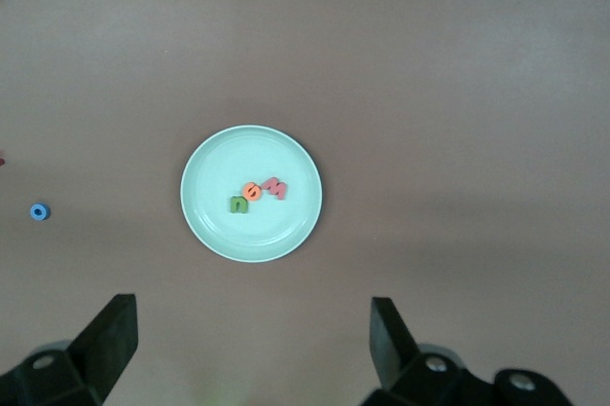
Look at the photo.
Tell me the gap between the fingertips and the blue plate at [243, 154]. Use mm. Reply in plain English. The gap is 411 mm.
